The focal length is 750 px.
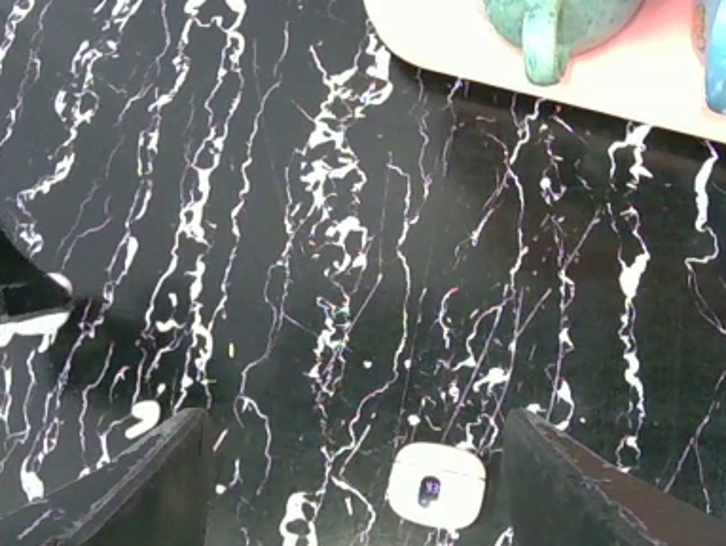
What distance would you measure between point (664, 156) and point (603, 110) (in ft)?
0.152

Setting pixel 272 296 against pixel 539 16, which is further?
pixel 272 296

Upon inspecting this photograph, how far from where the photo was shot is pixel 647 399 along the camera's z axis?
40.7 centimetres

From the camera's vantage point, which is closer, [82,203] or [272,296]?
[272,296]

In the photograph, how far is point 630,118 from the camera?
1.525 feet

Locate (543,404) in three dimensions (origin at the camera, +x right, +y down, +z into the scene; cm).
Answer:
(10.4, 7.7, 42.5)

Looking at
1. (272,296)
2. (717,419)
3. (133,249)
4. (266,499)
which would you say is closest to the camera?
(717,419)

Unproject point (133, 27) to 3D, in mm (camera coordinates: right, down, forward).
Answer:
(-208, -221, 688)

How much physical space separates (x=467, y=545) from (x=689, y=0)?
349mm

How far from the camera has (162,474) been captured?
0.366ft

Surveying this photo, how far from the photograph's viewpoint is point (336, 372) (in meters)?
0.479

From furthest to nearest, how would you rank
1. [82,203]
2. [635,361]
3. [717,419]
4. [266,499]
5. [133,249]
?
[82,203] → [133,249] → [266,499] → [635,361] → [717,419]

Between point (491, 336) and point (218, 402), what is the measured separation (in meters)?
0.189

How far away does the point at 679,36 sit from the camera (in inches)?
17.98

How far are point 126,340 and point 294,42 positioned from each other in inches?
10.65

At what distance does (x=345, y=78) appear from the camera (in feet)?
1.887

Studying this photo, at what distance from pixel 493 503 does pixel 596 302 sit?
13.2 cm

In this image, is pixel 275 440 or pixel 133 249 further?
pixel 133 249

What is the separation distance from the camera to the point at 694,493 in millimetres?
379

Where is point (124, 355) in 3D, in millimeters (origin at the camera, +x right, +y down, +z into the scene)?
(-176, 61, 544)

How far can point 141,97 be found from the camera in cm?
64.8

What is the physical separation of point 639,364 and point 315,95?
1.029 feet

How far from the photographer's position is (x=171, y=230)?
1.889 ft
